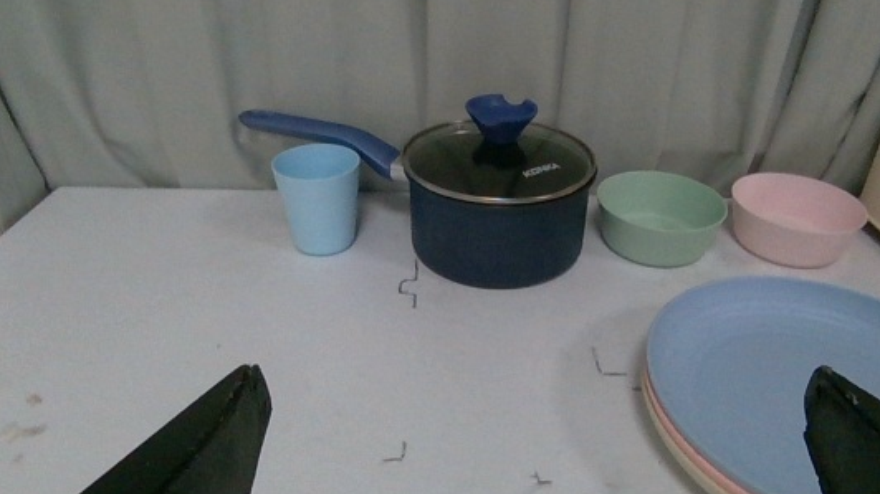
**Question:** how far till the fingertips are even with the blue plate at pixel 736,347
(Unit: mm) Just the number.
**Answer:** 303

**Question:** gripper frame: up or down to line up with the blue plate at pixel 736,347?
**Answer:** down

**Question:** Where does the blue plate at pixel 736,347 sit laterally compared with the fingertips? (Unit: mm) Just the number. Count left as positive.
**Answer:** -195

